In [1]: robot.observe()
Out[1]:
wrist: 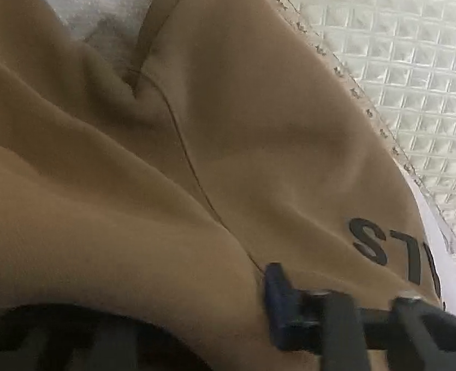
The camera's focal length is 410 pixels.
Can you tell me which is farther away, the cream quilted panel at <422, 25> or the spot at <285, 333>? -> The cream quilted panel at <422, 25>.
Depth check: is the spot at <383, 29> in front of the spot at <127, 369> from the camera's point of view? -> No.
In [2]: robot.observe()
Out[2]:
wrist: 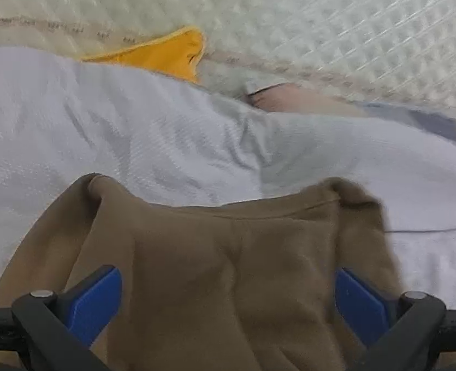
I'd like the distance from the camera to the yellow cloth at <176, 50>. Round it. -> Approx. 79 centimeters.
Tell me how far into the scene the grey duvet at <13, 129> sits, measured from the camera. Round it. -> Approx. 54 centimeters.
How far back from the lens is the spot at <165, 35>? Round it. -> Approx. 83 centimeters.
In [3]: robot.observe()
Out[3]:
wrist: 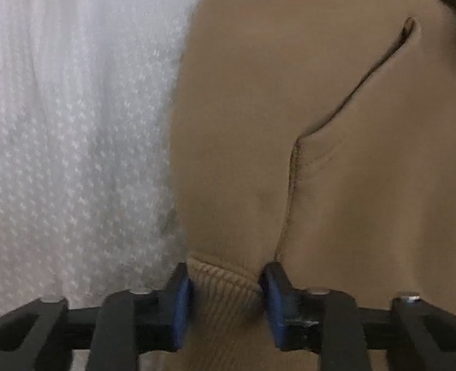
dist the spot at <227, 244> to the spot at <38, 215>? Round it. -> Approx. 10 centimeters.
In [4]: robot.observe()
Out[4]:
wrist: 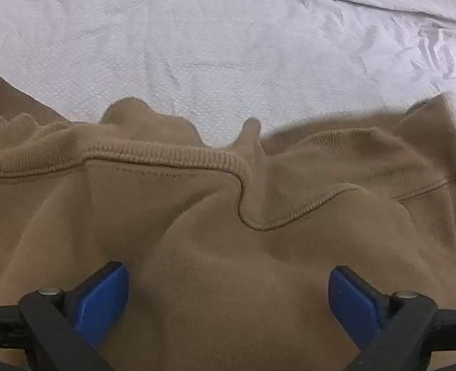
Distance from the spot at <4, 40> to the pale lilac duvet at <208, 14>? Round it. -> Approx. 29 centimeters.
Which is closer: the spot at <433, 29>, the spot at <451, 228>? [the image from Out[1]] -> The spot at <433, 29>.
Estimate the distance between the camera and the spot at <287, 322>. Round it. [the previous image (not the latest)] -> Approx. 11 centimeters.
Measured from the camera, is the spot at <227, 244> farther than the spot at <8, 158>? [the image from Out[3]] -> No.
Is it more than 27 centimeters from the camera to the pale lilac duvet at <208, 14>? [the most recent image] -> Yes.
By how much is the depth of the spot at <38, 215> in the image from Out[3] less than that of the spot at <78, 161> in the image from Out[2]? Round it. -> 37 centimeters.
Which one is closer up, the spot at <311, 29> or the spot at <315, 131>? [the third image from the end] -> The spot at <315, 131>.
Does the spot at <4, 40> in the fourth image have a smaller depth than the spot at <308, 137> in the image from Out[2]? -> Yes.
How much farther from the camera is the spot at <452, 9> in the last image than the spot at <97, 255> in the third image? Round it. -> 54 centimeters.
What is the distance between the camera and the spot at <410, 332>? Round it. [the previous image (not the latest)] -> Approx. 8 centimeters.
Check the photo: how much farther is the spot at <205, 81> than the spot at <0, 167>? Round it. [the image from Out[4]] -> Approx. 26 centimeters.
